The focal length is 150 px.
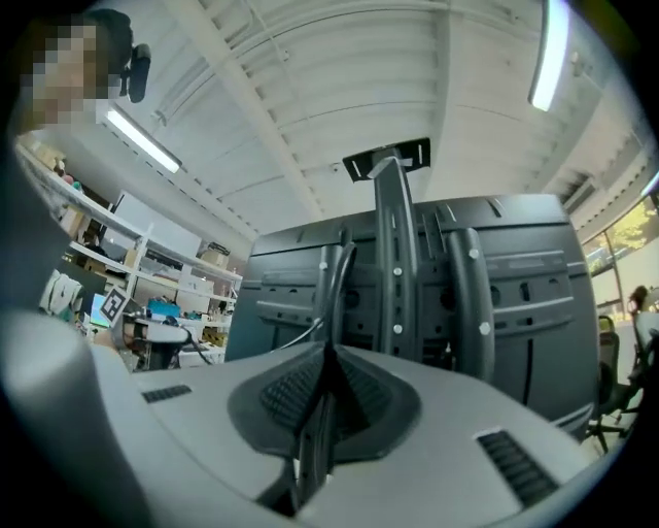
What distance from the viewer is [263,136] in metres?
1.126

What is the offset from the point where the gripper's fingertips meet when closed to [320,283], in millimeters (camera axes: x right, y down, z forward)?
(-6, -17, 150)

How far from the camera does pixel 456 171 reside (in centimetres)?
128.8

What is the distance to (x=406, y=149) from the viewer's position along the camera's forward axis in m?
0.362

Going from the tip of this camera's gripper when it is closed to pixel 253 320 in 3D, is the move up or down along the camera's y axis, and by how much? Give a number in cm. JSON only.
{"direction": "down", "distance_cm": 14.9}

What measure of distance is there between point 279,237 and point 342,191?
1.660m

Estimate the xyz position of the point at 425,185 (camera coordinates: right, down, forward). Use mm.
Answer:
(1171, -918, 1587)

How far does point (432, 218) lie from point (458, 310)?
22.9 centimetres

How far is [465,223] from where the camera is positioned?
302 millimetres

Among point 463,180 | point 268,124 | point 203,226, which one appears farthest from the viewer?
point 203,226

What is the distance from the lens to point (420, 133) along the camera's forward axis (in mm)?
1119

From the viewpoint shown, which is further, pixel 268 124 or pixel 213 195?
pixel 213 195

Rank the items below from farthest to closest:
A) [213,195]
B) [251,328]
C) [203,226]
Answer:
[203,226] → [213,195] → [251,328]

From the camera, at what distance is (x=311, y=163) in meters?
1.618

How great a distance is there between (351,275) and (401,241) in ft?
0.356

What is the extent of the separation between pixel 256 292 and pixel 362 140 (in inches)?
63.91

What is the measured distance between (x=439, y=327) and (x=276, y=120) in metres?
1.838

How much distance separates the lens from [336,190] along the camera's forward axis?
1981 mm

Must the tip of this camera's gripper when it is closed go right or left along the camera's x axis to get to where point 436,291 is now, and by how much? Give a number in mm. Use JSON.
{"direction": "right", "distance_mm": 174}

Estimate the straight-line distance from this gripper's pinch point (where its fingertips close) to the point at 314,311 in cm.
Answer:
14.2

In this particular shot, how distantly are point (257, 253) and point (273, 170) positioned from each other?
155.8 cm

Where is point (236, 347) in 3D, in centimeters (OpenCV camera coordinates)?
(-34.1, 31.7, 48.3)

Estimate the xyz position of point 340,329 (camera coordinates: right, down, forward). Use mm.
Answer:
(19, 108, 235)

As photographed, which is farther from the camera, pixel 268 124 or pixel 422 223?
pixel 268 124

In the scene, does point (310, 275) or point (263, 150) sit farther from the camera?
point (263, 150)

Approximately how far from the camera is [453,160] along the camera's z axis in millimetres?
1172

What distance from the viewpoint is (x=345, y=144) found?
4.448ft
